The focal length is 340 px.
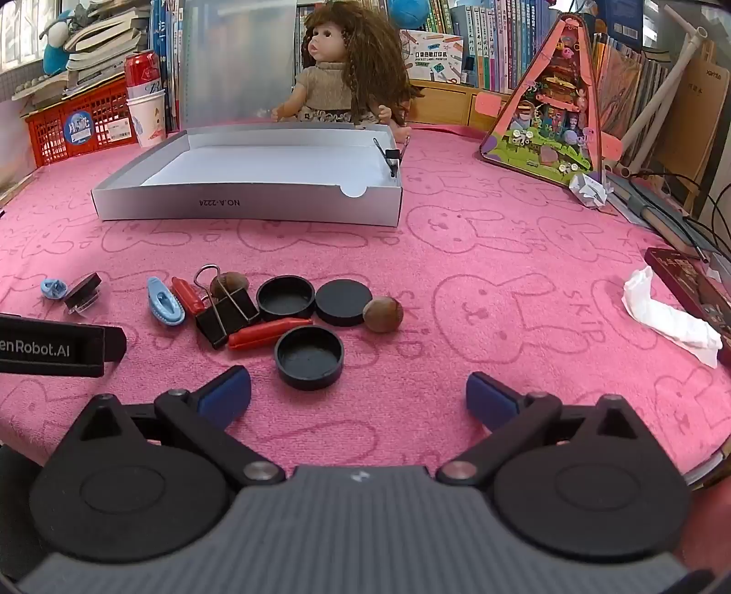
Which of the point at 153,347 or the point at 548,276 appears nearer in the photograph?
the point at 153,347

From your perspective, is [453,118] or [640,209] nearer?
[640,209]

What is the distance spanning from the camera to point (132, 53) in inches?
16.11

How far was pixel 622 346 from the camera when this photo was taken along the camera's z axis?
0.18 metres

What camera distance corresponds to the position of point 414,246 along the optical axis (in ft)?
0.83

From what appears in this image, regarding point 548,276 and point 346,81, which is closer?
point 548,276

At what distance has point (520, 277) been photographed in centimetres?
23.2

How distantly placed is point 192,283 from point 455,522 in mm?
213

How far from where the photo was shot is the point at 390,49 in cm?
39.5

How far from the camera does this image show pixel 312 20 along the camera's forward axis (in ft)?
1.29

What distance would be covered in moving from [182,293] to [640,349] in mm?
309

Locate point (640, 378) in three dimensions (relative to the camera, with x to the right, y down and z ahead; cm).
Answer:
(18.1, 5.7, 16.0)

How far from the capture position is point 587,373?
16.5cm

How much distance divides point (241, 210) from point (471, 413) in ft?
0.75

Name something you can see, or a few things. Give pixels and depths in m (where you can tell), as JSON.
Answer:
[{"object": "doll", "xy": [338, 73], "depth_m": 0.439}, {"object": "dark box", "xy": [689, 283]}, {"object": "white shallow box", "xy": [246, 205], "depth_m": 0.262}, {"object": "black cap", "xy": [309, 359], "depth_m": 0.165}, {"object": "toy house", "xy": [553, 100], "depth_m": 0.352}]

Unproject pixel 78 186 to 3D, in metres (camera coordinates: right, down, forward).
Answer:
(-0.421, -0.155, 0.359)

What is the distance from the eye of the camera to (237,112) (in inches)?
21.24

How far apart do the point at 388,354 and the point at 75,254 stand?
288 millimetres
